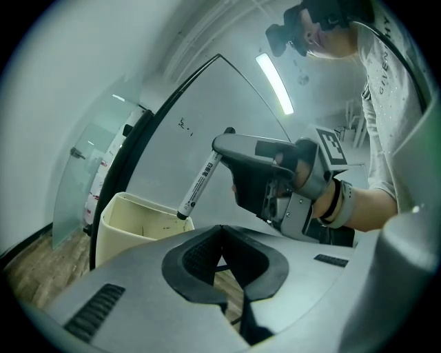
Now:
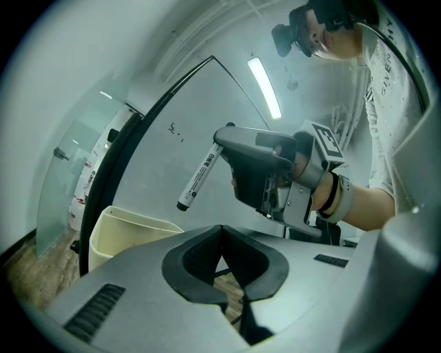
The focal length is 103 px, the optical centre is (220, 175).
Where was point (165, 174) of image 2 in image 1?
[175, 166]
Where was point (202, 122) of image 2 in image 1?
[211, 118]
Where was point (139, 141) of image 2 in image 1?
[151, 136]
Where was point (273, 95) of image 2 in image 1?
[284, 91]
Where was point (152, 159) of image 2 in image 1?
[163, 152]
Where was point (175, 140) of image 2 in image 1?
[184, 135]
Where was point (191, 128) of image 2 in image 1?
[200, 124]
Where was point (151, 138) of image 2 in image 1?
[162, 133]
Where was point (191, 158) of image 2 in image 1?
[200, 152]
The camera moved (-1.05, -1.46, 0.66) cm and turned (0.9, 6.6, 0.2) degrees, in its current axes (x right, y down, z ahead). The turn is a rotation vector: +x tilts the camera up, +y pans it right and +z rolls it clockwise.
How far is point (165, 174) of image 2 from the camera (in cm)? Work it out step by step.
Match in image 1: (175, 166)
Lens distortion: too large to triangulate
Depth ≈ 20.4 cm
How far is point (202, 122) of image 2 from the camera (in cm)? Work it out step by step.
Match in image 1: (211, 118)
Lens distortion: too large to triangulate
Depth ≈ 29.8 cm
